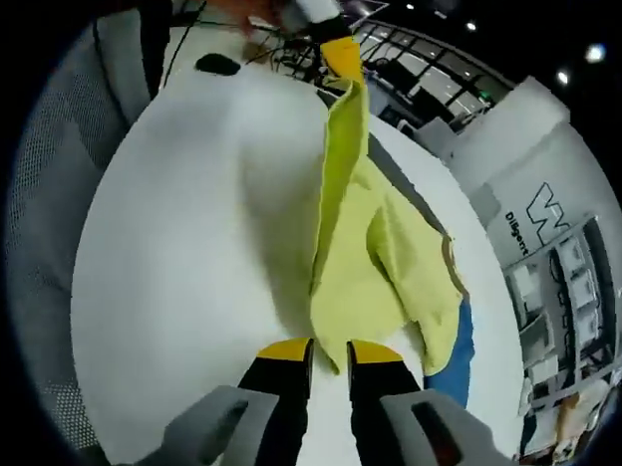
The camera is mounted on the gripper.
Input: distance from camera to the surface at <181, 160> (inches)? Tell me briefly.
Output: Around 6.4 inches.
Input: What is the depth value of the surface at <450, 330> (inches)? Tell me briefly.
Output: Maybe 8.5 inches.
Input: what depth is the surface at <444, 242> at
[inches] Tell me briefly.
Output: It's roughly 12.7 inches from the lens.
Input: Which is farther from the spot the photo was taken from, the surface at <237, 253> or the surface at <399, 250>? Tell me briefly.
Output: That's the surface at <399, 250>.
Input: i need the depth for the surface at <226, 86>
[inches] Tell me briefly.
Output: The camera is 11.1 inches from the surface at <226, 86>.
Input: Give me the depth of the surface at <417, 301>. [inches] Tell me briefly.
Output: It's about 6.8 inches away.
Input: Work out how far the surface at <444, 242> is from the surface at <417, 301>. [inches] Tell me briefly.
Output: Around 8.2 inches, point to point.
Input: So how far is the surface at <237, 253> from the surface at <399, 250> (inches)? Tell me briefly.
Output: They're about 6.4 inches apart.
